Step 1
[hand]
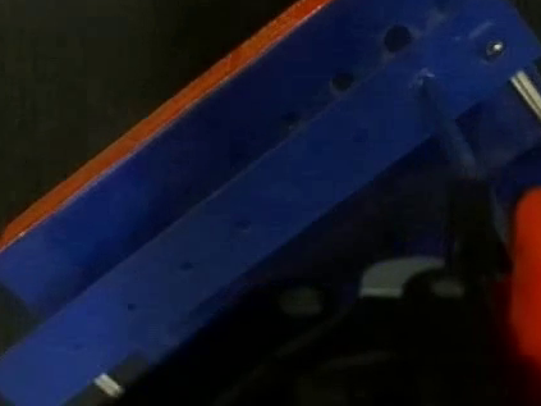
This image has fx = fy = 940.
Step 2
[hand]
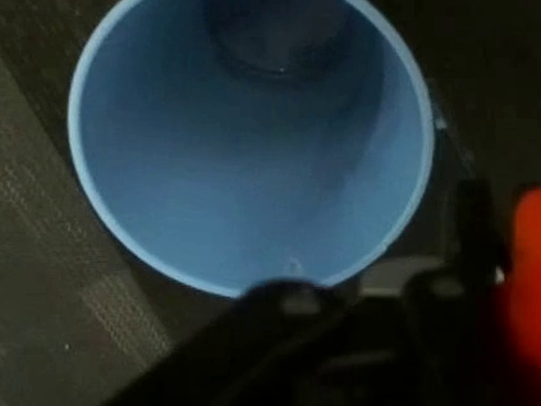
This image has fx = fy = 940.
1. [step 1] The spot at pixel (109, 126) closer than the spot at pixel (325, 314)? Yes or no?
No
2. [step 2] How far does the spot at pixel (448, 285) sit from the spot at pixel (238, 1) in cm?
21.6
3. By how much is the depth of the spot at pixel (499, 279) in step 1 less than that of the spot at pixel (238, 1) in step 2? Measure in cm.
19.7
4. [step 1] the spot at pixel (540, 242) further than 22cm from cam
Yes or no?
No
